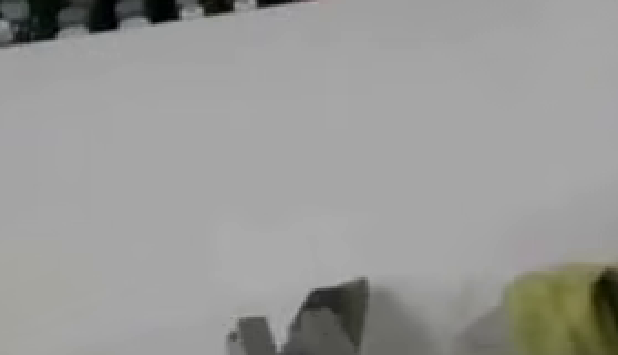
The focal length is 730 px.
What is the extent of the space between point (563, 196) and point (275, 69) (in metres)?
0.161

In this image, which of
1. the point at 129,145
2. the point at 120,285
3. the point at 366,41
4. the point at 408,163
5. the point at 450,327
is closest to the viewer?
the point at 450,327

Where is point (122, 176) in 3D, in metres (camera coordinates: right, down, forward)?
(-0.072, -0.001, 0.310)

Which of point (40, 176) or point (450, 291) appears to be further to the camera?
point (40, 176)

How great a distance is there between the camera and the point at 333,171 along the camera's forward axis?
29.4cm

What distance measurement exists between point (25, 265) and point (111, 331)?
0.051 meters

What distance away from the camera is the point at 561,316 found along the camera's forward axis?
21.4 centimetres

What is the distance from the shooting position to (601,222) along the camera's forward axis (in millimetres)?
248

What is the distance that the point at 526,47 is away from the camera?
35.3cm

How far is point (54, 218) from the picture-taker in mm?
295

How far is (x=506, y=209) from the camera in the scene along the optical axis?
261 millimetres

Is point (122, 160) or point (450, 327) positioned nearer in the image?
point (450, 327)

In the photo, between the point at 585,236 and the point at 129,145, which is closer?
the point at 585,236

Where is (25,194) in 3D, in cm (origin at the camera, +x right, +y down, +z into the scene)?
(-10.8, 0.5, 30.9)

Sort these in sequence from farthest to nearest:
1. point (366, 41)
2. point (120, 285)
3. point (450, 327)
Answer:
point (366, 41) > point (120, 285) > point (450, 327)

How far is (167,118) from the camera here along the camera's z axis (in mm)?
341

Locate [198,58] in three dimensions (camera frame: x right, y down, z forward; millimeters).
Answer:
(-54, -60, 381)

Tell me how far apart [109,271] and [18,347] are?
1.39 inches

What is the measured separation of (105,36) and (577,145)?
0.259 metres

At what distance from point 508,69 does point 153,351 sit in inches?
7.95

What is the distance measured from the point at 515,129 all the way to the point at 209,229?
0.130 metres

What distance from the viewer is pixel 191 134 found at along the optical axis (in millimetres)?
329

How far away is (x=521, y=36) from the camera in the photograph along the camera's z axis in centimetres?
36.2
